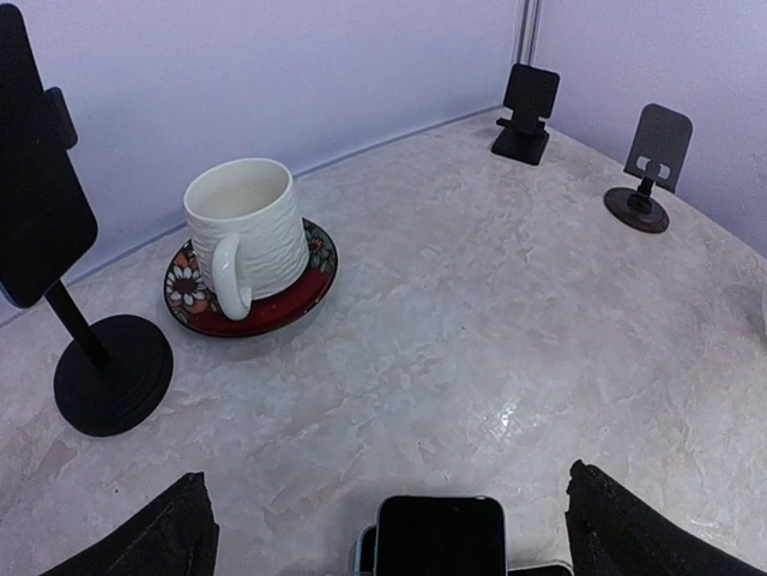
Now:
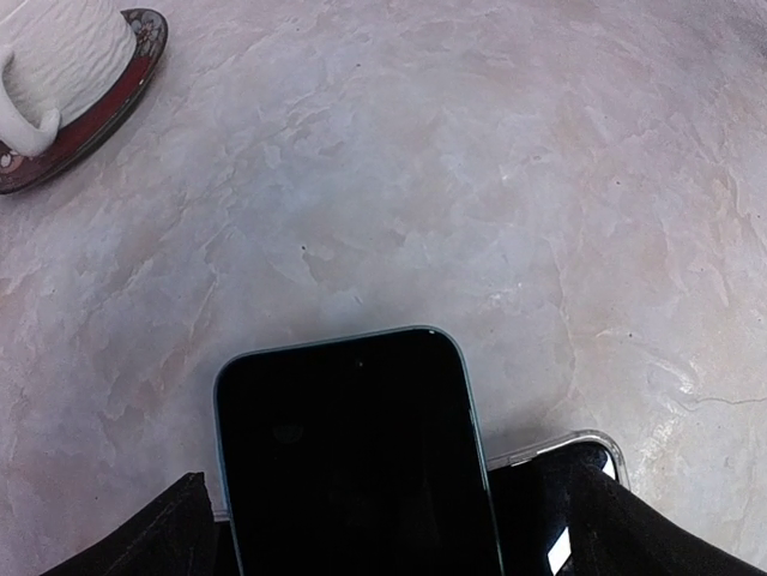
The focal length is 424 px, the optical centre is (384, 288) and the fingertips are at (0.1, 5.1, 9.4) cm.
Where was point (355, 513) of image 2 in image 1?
out of view
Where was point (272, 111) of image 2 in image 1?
[406, 347]
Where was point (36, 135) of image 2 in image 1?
[243, 308]
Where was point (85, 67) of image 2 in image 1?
[280, 268]
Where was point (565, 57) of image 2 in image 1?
[592, 337]
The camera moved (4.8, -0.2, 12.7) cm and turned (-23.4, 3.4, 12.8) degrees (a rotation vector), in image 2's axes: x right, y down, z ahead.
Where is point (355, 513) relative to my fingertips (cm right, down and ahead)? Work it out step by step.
In image 1: out of view, so can't triangulate
Depth by eye: about 10.2 cm
Right of the camera: about -0.8 cm
Down from the camera: about 6.0 cm
Offset = (right, down, depth) - fingertips = (-0.8, 6.0, 10.2) - (0.1, 5.1, 9.4) = (-0.9, 0.9, 0.8) cm
Between the fingers? maybe
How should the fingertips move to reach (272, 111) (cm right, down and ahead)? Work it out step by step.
In image 1: (406, 347)
Lens distortion: too large to triangulate
Depth by eye: about 19.1 cm
Right of the camera: about -5.5 cm
Down from the camera: about -8.7 cm
Offset = (right, down, depth) - fingertips = (-5.5, -8.7, 19.1) - (0.1, 5.1, 9.4) = (-5.6, -13.8, 9.7) cm
Between the fingers? no
